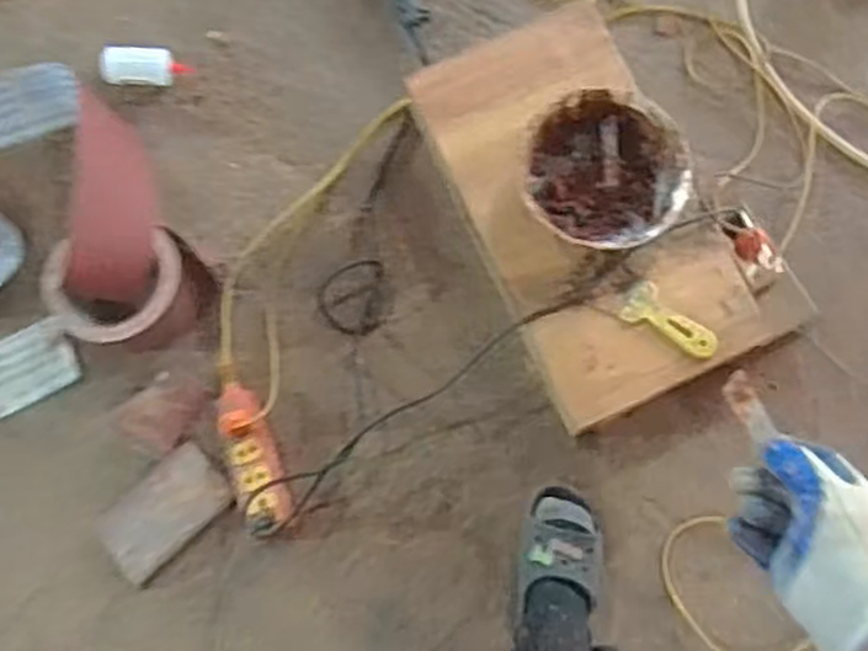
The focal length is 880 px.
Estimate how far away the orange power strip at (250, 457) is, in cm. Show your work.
Endpoints: (226, 382), (276, 533)
Physical size: about 21.5 cm
Size in the image = sqrt((276 - 226)^2 + (533 - 382)^2) = 159 px
Distance = focal length * physical size / size in the image = 880 * 21.5 / 159 = 119.0 cm
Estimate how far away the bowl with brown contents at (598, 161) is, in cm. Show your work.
Endpoints: (524, 170), (692, 170)
Physical size: about 21.3 cm
Size in the image = 692 - 524 = 168 px
Distance = focal length * physical size / size in the image = 880 * 21.3 / 168 = 111.6 cm
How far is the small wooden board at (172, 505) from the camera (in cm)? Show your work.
Endpoints: (111, 562), (215, 464)
Physical size: about 19.2 cm
Size in the image = sqrt((215 - 111)^2 + (562 - 464)^2) = 143 px
Distance = focal length * physical size / size in the image = 880 * 19.2 / 143 = 118.2 cm
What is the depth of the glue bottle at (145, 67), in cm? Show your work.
Endpoints: (98, 65), (192, 69)
Physical size: about 13.9 cm
Size in the image = sqrt((192 - 98)^2 + (69 - 65)^2) = 94 px
Distance = focal length * physical size / size in the image = 880 * 13.9 / 94 = 130.1 cm
